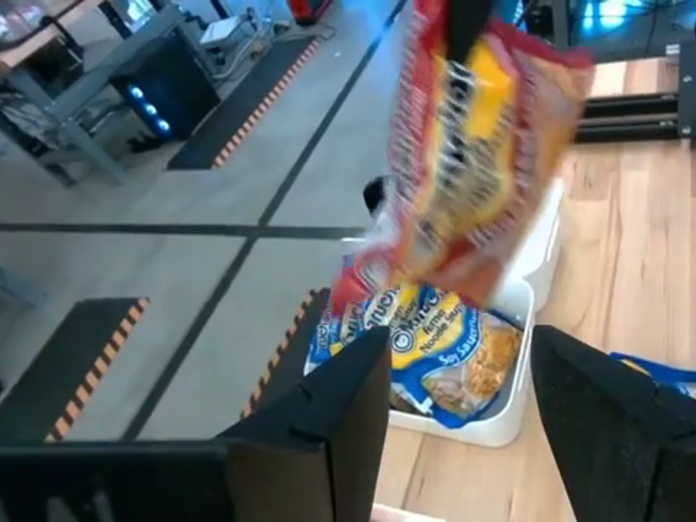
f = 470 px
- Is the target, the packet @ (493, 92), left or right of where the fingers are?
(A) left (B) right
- (B)
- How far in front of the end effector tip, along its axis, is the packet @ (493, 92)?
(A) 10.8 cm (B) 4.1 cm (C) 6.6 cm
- (A)
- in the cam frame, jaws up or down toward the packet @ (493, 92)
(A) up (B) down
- (A)
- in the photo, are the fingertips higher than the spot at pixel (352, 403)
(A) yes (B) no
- (A)
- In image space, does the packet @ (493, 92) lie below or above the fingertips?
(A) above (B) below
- (A)
